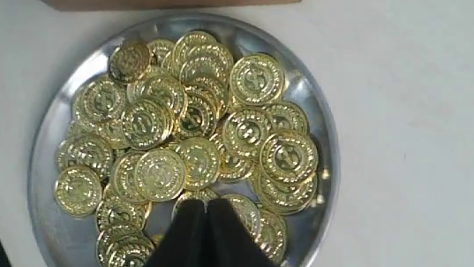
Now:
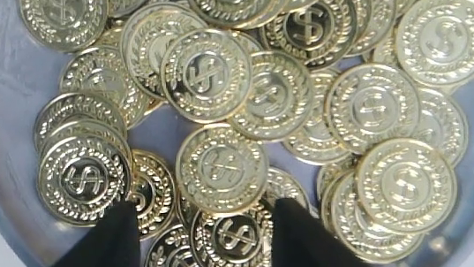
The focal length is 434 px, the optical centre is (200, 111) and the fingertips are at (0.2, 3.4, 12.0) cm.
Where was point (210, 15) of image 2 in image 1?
[145, 146]
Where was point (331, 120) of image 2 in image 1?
[234, 153]
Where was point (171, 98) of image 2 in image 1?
[150, 198]
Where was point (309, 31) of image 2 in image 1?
[193, 120]
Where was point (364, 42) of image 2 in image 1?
[222, 107]
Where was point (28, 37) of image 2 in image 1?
[72, 217]
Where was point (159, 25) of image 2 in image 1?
[124, 167]
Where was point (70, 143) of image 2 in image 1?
[116, 255]
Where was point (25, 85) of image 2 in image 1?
[81, 242]
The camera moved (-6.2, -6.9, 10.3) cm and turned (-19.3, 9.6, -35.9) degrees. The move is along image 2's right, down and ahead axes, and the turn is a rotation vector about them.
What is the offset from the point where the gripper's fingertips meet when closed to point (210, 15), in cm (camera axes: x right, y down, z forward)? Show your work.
Match in image 1: (145, 146)
Lens distortion: small
With the camera's turn undone = (145, 146) rotated by (19.3, -9.6, 35.9) degrees = (105, -61)
Shift in x = 105 - 210 = -105 px
Pixels from centre = 105 - 200 = -95 px
Depth = (focal length * move right - pixels from centre * move ahead) / shift = (434 * (-6.2) - (-95) * 10.3) / (-105) = (-2690.8 - (-978.5)) / (-105) = -1712.3 / (-105) = 16.3 cm
Right of the camera = (x - centre x) * depth / focal length = (210 - 200) * 16.3 / 434 = 0.4 cm
Down from the camera = (y - centre y) * depth / focal length = (15 - 111) * 16.3 / 434 = -3.6 cm
Offset = (right, down, depth) - fingertips = (0.4, -3.6, 16.3) - (0.2, 3.4, 12.0) = (0.2, -7.0, 4.3) cm
Would the fingertips close on that exact spot? no
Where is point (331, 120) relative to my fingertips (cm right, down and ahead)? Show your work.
Match in image 1: (234, 153)
Lens distortion: small
With the camera's turn undone = (234, 153) rotated by (19.3, -9.6, 35.9) degrees = (179, 4)
Shift in x = 179 - 331 = -152 px
Pixels from centre = 179 - 200 = -21 px
Depth = (focal length * move right - pixels from centre * move ahead) / shift = (434 * (-6.2) - (-21) * 10.3) / (-152) = (-2690.8 - (-216.3)) / (-152) = -2474.5 / (-152) = 16.3 cm
Right of the camera = (x - centre x) * depth / focal length = (331 - 200) * 16.3 / 434 = 4.9 cm
Down from the camera = (y - centre y) * depth / focal length = (120 - 111) * 16.3 / 434 = 0.3 cm
Offset = (right, down, depth) - fingertips = (4.9, 0.3, 16.3) - (0.2, 3.4, 12.0) = (4.7, -3.1, 4.3) cm
Would the fingertips close on that exact spot? no
